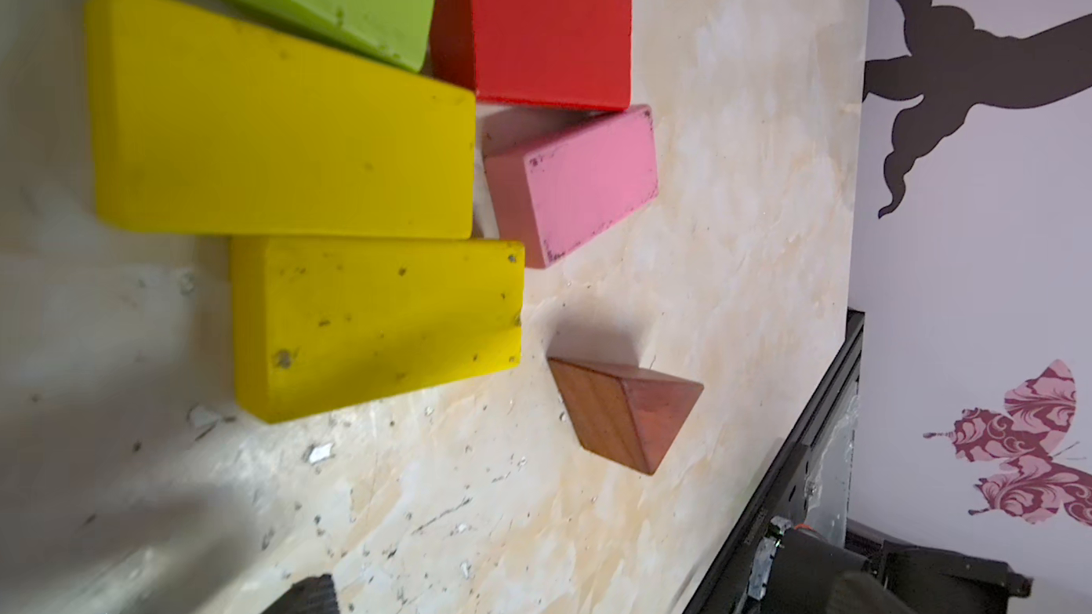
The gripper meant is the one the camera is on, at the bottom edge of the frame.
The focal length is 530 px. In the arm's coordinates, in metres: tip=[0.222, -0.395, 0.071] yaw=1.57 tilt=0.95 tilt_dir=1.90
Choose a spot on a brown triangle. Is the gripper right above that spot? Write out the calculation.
Brown triangle: at (624, 415)
Where the gripper would land: (394, 505)
Offset right in the picture ≈ 0.062 m
Offset up in the picture ≈ 0.007 m
Picture right, in the arm's axes = (cos(yaw), sin(yaw)) = (cos(1.57), sin(1.57)) = (0.001, 1.000)
Picture up, in the arm's axes = (-sin(yaw), cos(yaw)) = (-1.000, 0.001)
Move = offset right × picture right + offset up × picture up = 0.062 × (0.001, 1.000) + 0.007 × (-1.000, 0.001) = (-0.007, 0.062) m
New position = tip + move = (0.222, -0.395) + (-0.007, 0.062) = (0.215, -0.333) m
Length of the move = √((-0.007)² + 0.062²) = 0.062 m
Lined up (within 0.02 m)? 0.062 ≥ 0.02, so no
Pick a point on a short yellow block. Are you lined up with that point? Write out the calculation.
Short yellow block: at (382, 325)
Where the gripper would land: (394, 505)
Offset right in the picture ≈ -0.010 m
Offset up in the picture ≈ 0.046 m
Picture right, in the arm's axes = (cos(yaw), sin(yaw)) = (cos(1.57), sin(1.57)) = (0.001, 1.000)
Picture up, in the arm's axes = (-sin(yaw), cos(yaw)) = (-1.000, 0.001)
Move = offset right × picture right + offset up × picture up = -0.010 × (0.001, 1.000) + 0.046 × (-1.000, 0.001) = (-0.046, -0.010) m
New position = tip + move = (0.222, -0.395) + (-0.046, -0.010) = (0.176, -0.405) m
Length of the move = √((-0.046)² + (-0.010)²) = 0.047 m
Lined up (within 0.02 m)? 0.047 ≥ 0.02, so no
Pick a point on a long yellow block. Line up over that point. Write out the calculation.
Long yellow block: at (275, 120)
Where the gripper would land: (394, 505)
Offset right in the picture ≈ -0.026 m
Offset up in the picture ≈ 0.079 m
Picture right, in the arm's axes = (cos(yaw), sin(yaw)) = (cos(1.57), sin(1.57)) = (0.001, 1.000)
Picture up, in the arm's axes = (-sin(yaw), cos(yaw)) = (-1.000, 0.001)
Move = offset right × picture right + offset up × picture up = -0.026 × (0.001, 1.000) + 0.079 × (-1.000, 0.001) = (-0.079, -0.026) m
New position = tip + move = (0.222, -0.395) + (-0.079, -0.026) = (0.143, -0.421) m
Length of the move = √((-0.079)² + (-0.026)²) = 0.083 m
Lined up to begin with (within 0.02 m)? 0.083 ≥ 0.02, so no
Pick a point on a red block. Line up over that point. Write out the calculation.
Red block: at (537, 25)
Where the gripper would land: (394, 505)
Offset right in the picture ≈ 0.034 m
Offset up in the picture ≈ 0.105 m
Picture right, in the arm's axes = (cos(yaw), sin(yaw)) = (cos(1.57), sin(1.57)) = (0.001, 1.000)
Picture up, in the arm's axes = (-sin(yaw), cos(yaw)) = (-1.000, 0.001)
Move = offset right × picture right + offset up × picture up = 0.034 × (0.001, 1.000) + 0.105 × (-1.000, 0.001) = (-0.105, 0.034) m
New position = tip + move = (0.222, -0.395) + (-0.105, 0.034) = (0.117, -0.361) m
Length of the move = √((-0.105)² + 0.034²) = 0.110 m
Lined up to begin with (within 0.02 m)? 0.110 ≥ 0.02, so no
